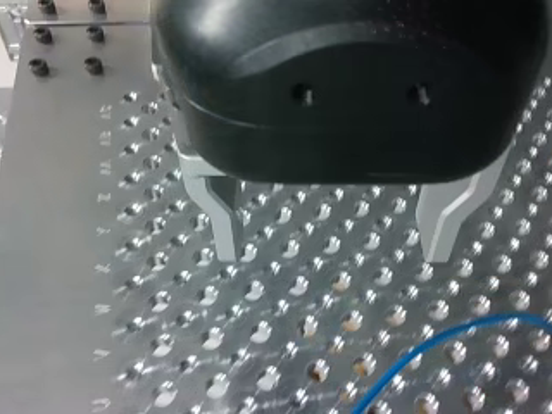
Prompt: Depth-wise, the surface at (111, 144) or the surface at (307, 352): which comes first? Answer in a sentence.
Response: The nearer one is the surface at (307, 352).

